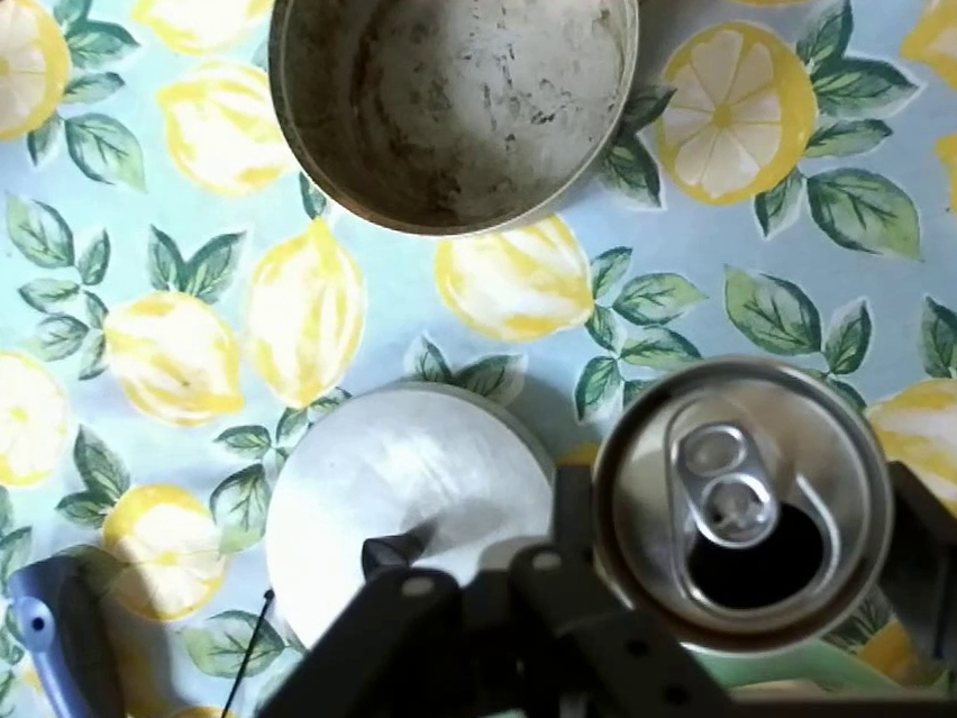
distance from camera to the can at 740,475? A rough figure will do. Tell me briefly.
Close to 0.14 m.

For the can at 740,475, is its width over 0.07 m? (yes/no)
no

